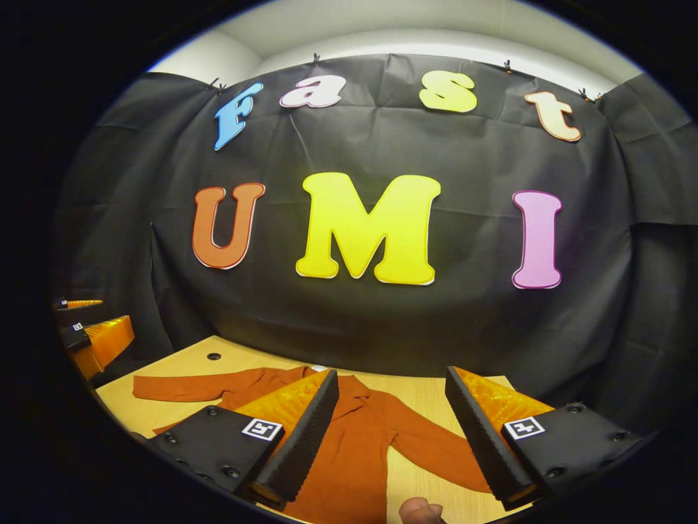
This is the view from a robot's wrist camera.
the spot at (270,163) depth	381 millimetres
the spot at (319,239) depth (from camera)	390 millimetres
the spot at (464,375) distance from viewpoint	116 millimetres
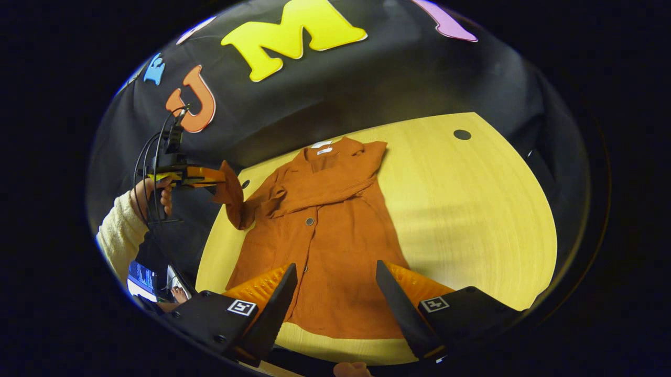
the spot at (249,147) depth	628 millimetres
the spot at (418,114) depth (from camera)	466 millimetres
the spot at (412,237) distance from viewpoint	274 millimetres
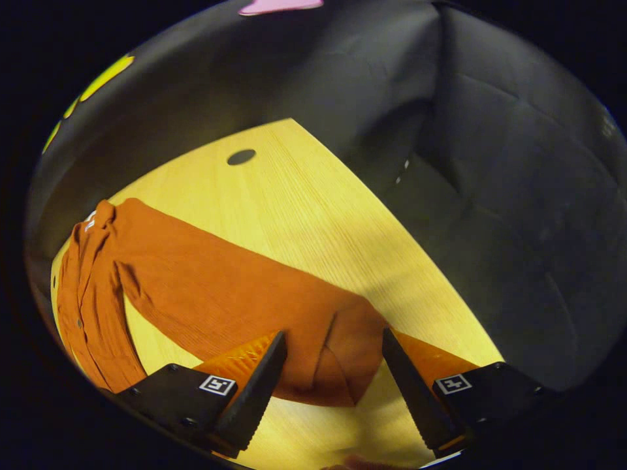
the spot at (241,196) depth	234 millimetres
the spot at (262,209) depth (from camera)	216 millimetres
the spot at (277,125) distance from viewpoint	357 millimetres
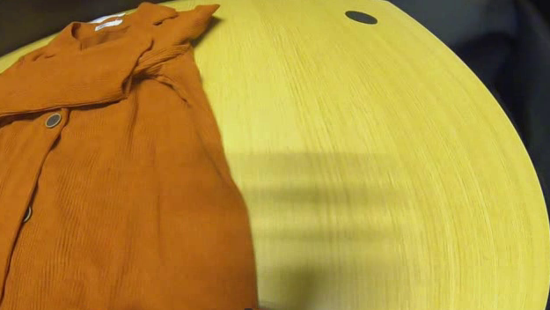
the spot at (77,82) depth	272 millimetres
the spot at (258,20) depth (from camera)	398 millimetres
the spot at (347,33) distance from viewpoint	378 millimetres
